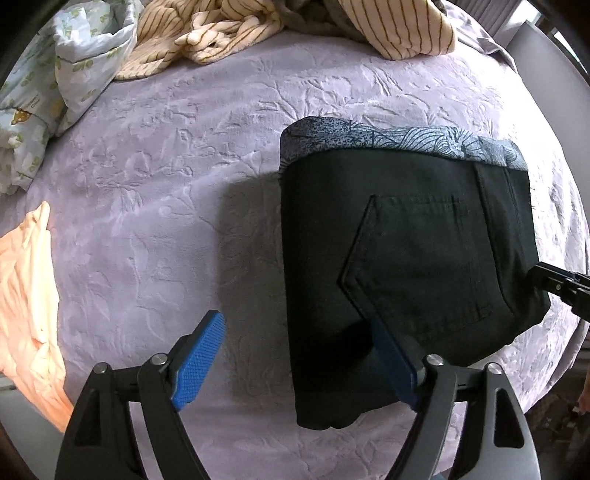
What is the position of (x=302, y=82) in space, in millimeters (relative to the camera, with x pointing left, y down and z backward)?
(-7, -213, -226)

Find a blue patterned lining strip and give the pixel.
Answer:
(398, 138)

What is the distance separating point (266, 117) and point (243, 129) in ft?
0.10

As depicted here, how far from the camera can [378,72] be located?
0.24m

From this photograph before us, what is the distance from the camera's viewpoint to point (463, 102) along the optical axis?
0.736ft

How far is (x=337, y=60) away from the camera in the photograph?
243mm

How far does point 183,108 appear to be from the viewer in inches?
8.39

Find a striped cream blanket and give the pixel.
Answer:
(257, 32)

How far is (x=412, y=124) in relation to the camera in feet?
0.71

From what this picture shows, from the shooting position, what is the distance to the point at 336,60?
24.3cm

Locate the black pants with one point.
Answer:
[405, 258]

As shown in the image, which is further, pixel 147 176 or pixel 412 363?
pixel 147 176

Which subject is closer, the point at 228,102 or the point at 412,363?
the point at 412,363

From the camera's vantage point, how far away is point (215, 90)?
0.22 meters

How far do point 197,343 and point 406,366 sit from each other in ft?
0.25

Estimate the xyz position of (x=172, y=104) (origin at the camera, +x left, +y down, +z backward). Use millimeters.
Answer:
(161, -191, -215)

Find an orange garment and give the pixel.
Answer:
(29, 295)

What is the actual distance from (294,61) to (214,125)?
0.543ft

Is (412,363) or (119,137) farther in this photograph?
(119,137)

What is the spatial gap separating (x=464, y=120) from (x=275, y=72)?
27.1 cm

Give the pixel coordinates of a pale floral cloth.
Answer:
[74, 66]

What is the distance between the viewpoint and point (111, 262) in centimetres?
16.0
